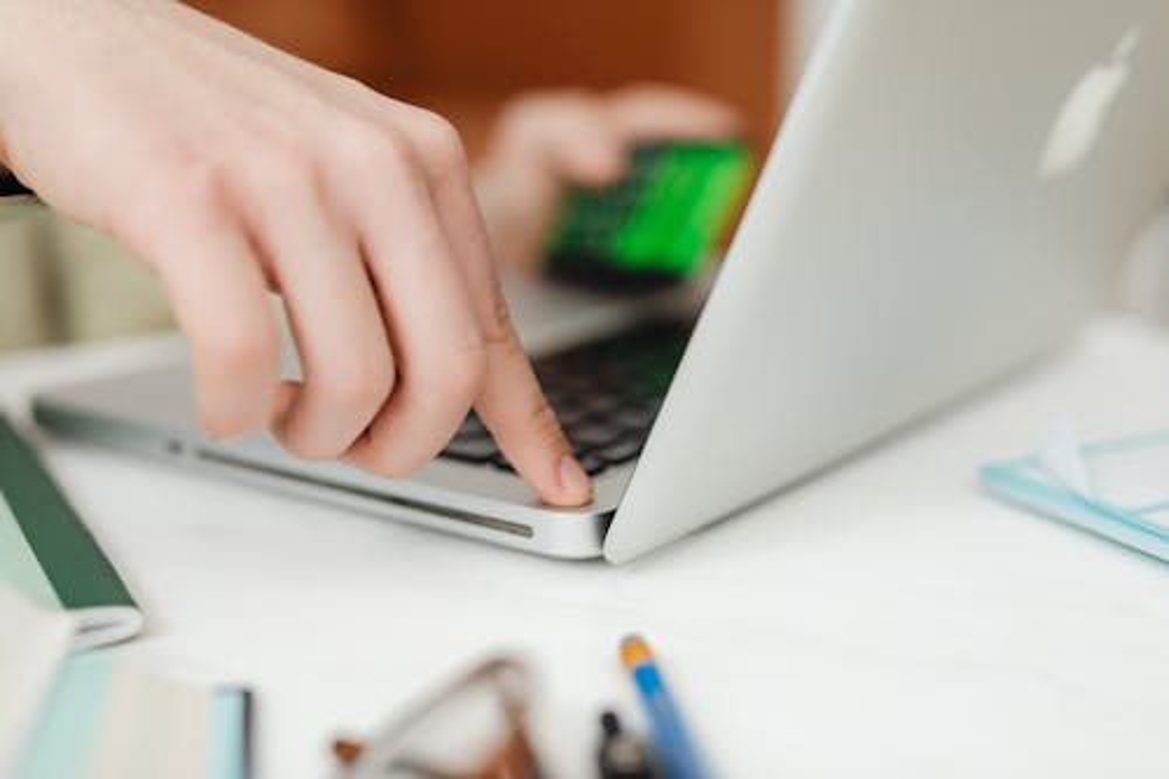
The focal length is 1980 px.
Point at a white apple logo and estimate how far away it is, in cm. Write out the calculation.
Pixel: (1088, 111)
Endpoints: (1048, 176), (1137, 29)
Size in pixels = √((1137 − 1048)² + (176 − 29)²) = 172 px
Physical size ≈ 5.4 cm
Distance from the camera = focal length × physical size ÷ size in pixels = 1980 × 5.4 ÷ 172 = 62.2 cm
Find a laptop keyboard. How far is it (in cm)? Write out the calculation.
Pixel: (597, 396)
Endpoints: (452, 459), (688, 338)
Size in pixels = √((688 − 452)² + (459 − 338)²) = 265 px
Physical size ≈ 9.1 cm
Distance from the camera = focal length × physical size ÷ size in pixels = 1980 × 9.1 ÷ 265 = 68.0 cm
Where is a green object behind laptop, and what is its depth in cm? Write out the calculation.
Pixel: (653, 216)
Endpoints: (552, 272), (751, 157)
Size in pixels = √((751 − 552)² + (272 − 157)²) = 230 px
Physical size ≈ 10.2 cm
Distance from the camera = focal length × physical size ÷ size in pixels = 1980 × 10.2 ÷ 230 = 87.8 cm
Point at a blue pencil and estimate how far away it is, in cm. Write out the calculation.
Pixel: (662, 714)
Endpoints: (630, 637), (690, 777)
Size in pixels = √((690 − 630)² + (777 − 637)²) = 152 px
Physical size ≈ 3.6 cm
Distance from the camera = focal length × physical size ÷ size in pixels = 1980 × 3.6 ÷ 152 = 46.9 cm
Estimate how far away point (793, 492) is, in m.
0.614
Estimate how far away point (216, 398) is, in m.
0.492
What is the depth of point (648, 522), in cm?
54.5
